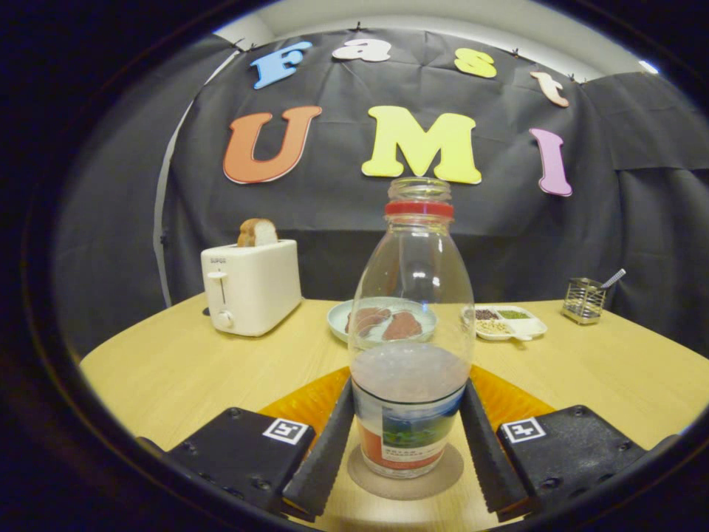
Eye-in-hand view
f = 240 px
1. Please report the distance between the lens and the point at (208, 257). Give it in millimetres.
350 mm.
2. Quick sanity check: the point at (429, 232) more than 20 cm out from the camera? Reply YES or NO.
NO.
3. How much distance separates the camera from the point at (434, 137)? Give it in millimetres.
589 mm.
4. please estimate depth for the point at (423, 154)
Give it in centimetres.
59.4 cm.
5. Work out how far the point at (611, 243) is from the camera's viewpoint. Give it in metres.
0.562 m.
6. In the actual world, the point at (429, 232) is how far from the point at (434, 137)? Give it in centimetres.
67.3 cm.
